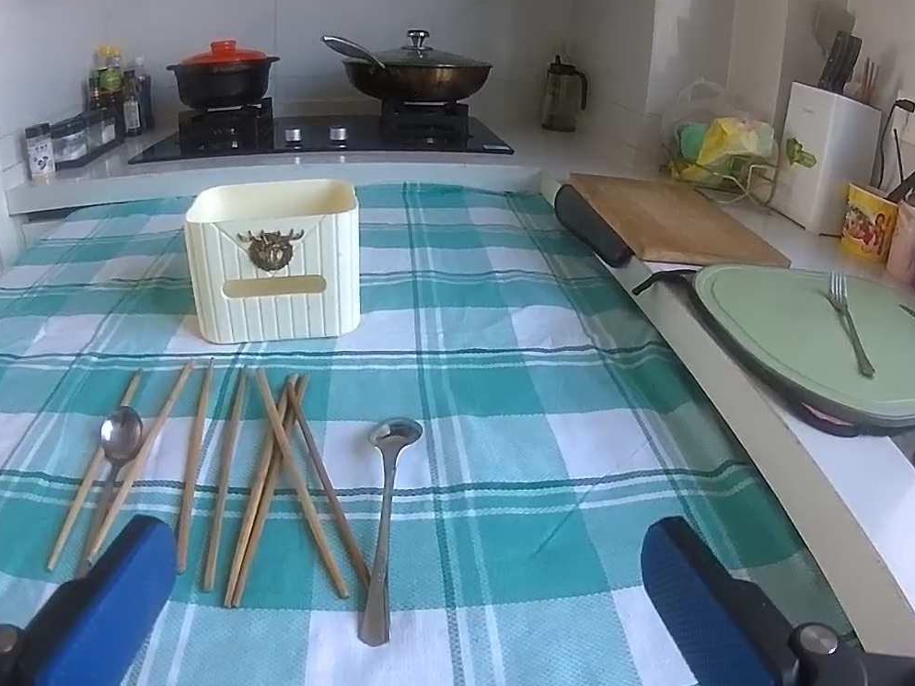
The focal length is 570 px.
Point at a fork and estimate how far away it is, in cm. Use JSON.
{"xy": [837, 293], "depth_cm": 49.2}
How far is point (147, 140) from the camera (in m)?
1.182
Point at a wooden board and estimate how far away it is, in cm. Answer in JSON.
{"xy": [668, 222], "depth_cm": 65.1}
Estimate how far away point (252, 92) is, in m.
1.098
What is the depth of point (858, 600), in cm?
24.4
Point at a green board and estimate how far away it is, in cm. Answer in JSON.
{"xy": [775, 314], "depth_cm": 46.0}
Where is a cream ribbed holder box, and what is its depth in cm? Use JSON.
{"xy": [274, 251], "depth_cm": 49.0}
